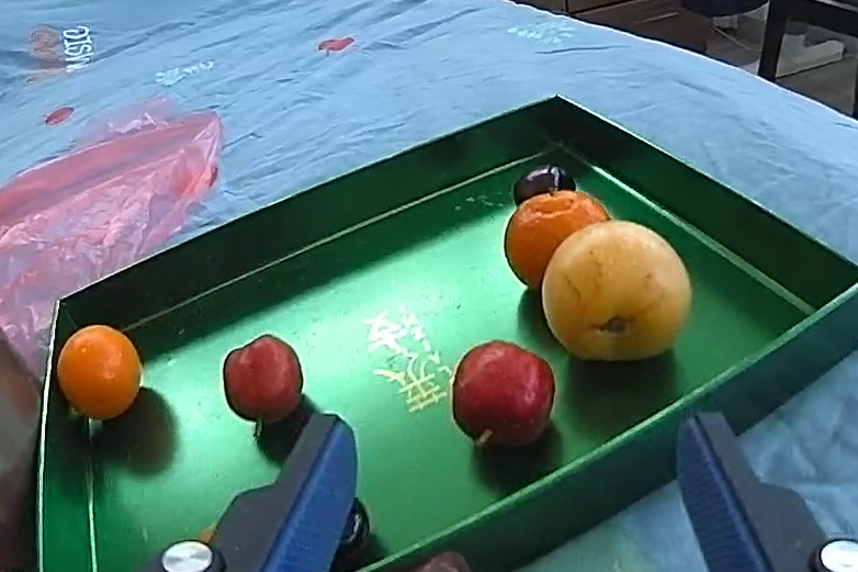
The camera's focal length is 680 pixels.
Is the yellow fruit seen at (618, 293) more than 3 inches in width?
No.
For the log: distance between the small red fruit seen at (263, 378) and the green tray seen at (380, 269)?
roughly 3.9 inches
How far back from the lens is the yellow fruit seen at (618, 293)?
Looks like 8.8 inches.
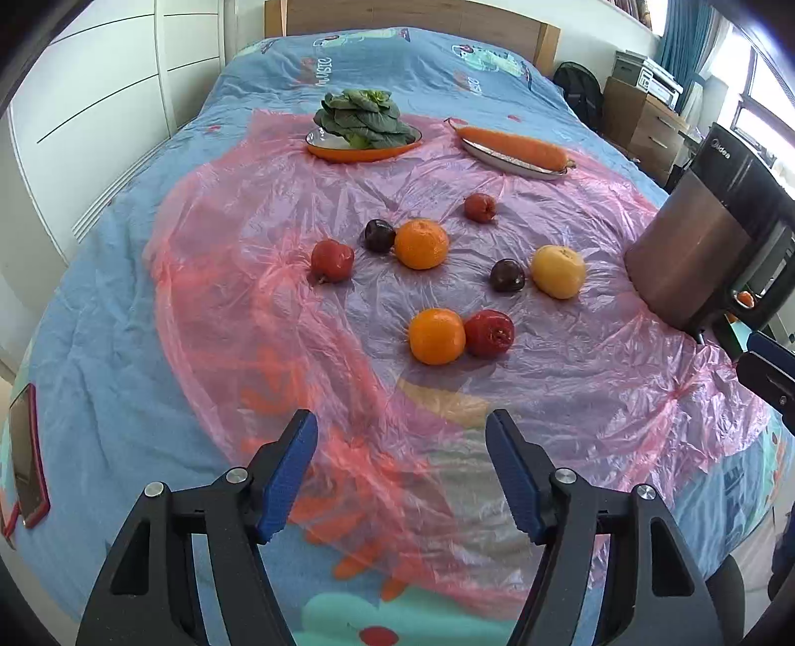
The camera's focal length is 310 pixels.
Is the orange seen at (437, 339) more than 4 inches in width?
No.
For the log: distance between the red apple seen at (490, 330) and the orange seen at (437, 339)?
roughly 1.4 inches
How far back from the lens is the orange seen at (437, 339)?
Looks like 7.4 inches.
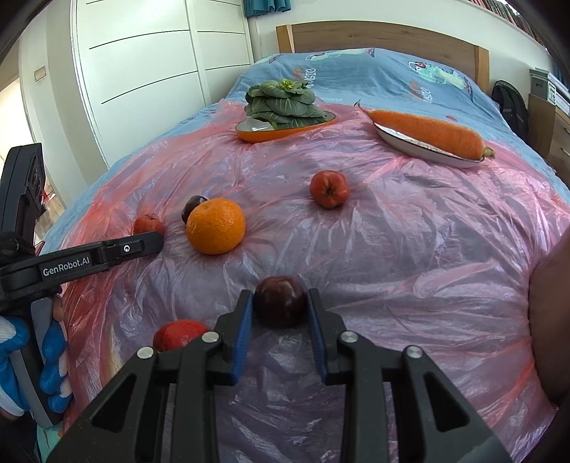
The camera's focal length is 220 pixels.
Is the round orange more than 3 inches in width?
No.
For the log: distance between the round orange seen at (216, 222) and the red apple-like fruit seen at (280, 298)?
roughly 2.8 inches
How far back from the lens is the red apple-like fruit seen at (280, 298)?
Looks like 4.3 inches.
